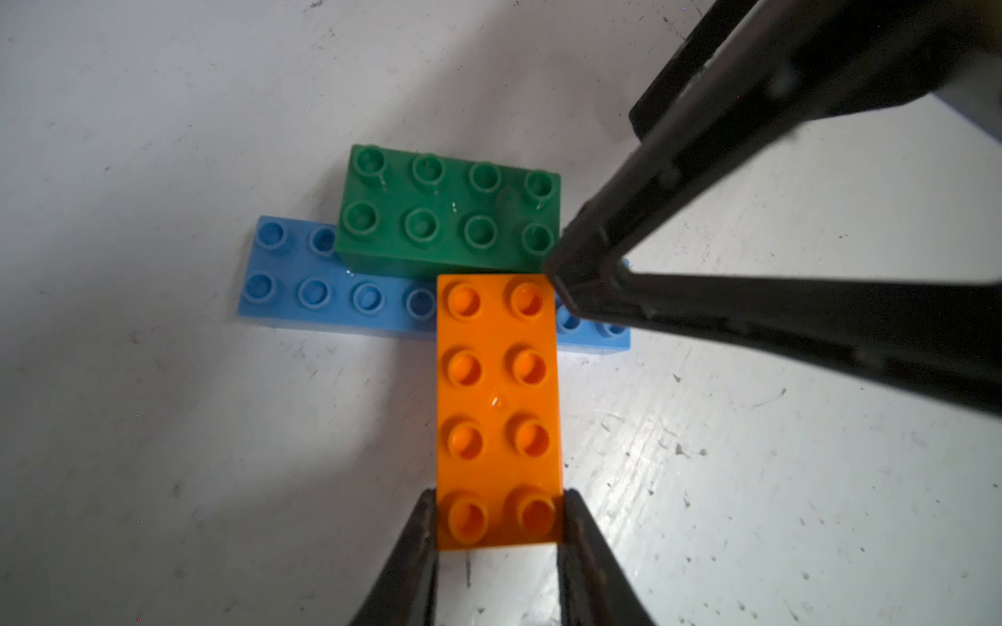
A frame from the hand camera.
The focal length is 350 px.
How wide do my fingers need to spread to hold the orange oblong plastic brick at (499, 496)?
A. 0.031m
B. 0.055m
A. 0.031m
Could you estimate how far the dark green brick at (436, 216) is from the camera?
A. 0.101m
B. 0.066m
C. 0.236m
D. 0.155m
A. 0.101m
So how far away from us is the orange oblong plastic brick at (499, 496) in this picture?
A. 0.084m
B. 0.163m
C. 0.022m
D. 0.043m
A. 0.084m
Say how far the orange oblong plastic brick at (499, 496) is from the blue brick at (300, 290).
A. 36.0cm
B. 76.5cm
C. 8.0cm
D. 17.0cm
C. 8.0cm
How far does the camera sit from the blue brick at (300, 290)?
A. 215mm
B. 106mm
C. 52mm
B. 106mm
